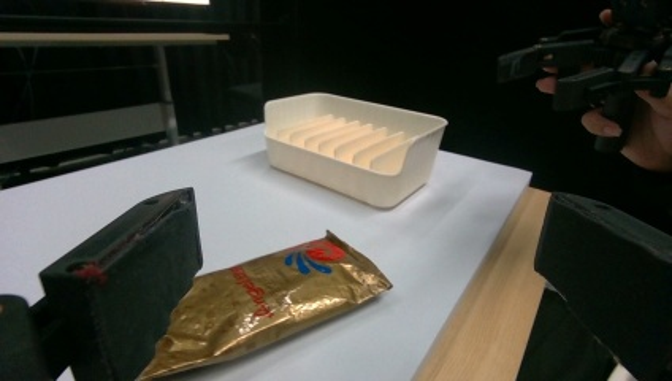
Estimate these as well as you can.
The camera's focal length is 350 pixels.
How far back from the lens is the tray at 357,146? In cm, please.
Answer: 45.8 centimetres
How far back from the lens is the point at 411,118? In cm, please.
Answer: 49.0 centimetres
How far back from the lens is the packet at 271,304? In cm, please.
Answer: 24.1 centimetres
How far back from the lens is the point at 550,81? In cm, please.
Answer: 35.5 centimetres
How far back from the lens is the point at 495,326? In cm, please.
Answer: 29.2 centimetres
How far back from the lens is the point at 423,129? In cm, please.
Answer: 48.2 centimetres
